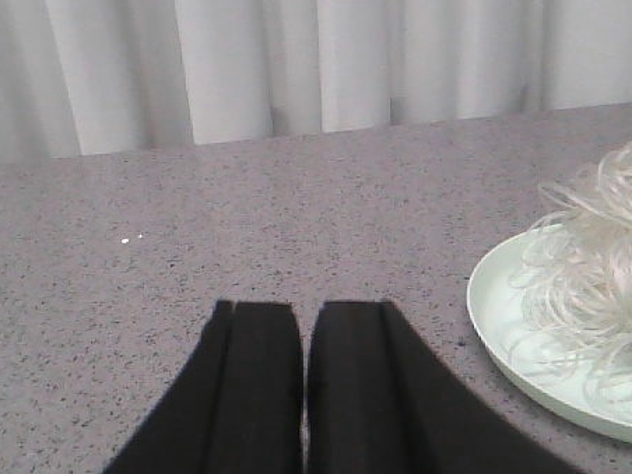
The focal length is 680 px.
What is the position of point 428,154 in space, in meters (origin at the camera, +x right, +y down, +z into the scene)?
(0.103, -0.075, 0.621)

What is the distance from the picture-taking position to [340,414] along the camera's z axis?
0.291 feet

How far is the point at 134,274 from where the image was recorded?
0.486 meters

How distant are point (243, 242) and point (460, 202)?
6.78 inches

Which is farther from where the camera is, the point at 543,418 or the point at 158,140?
the point at 158,140

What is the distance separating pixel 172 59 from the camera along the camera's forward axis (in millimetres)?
664

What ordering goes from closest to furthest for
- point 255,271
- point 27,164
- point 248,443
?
point 248,443 < point 255,271 < point 27,164

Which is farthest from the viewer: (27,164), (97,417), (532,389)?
(27,164)

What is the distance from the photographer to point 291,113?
70.7 centimetres

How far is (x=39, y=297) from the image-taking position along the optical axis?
1.548 ft

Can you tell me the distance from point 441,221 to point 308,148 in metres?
0.188

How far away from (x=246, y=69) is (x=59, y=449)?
414 millimetres

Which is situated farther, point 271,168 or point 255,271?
point 271,168

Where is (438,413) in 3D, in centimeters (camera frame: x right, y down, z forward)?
(1.4, 2.0, 8.1)

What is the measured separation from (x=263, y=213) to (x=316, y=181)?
0.067m

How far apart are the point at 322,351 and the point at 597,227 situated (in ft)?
0.984

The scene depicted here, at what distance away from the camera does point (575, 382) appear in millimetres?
357

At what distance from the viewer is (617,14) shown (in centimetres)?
64.0

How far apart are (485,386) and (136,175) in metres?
0.398

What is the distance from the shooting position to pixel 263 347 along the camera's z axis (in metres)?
0.101

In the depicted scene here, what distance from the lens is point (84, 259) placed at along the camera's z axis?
511 millimetres

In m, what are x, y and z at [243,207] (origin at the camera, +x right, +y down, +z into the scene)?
(-0.059, -0.024, 0.560)

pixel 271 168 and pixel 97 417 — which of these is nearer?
pixel 97 417
